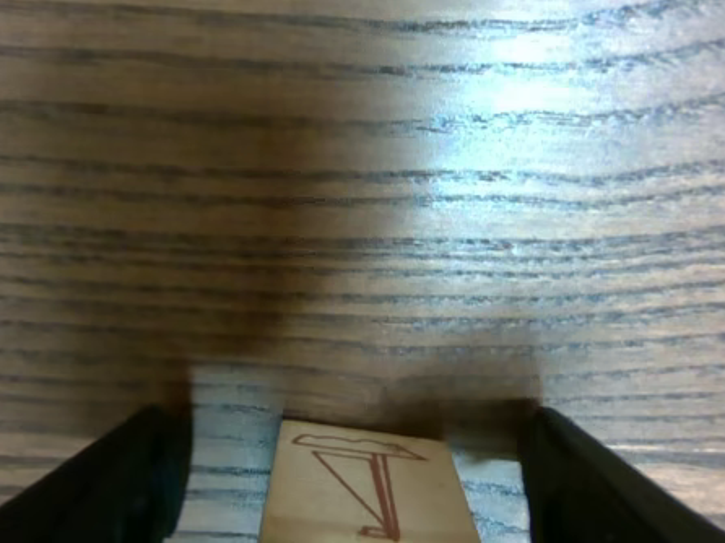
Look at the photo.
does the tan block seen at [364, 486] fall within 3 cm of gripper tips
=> Yep.
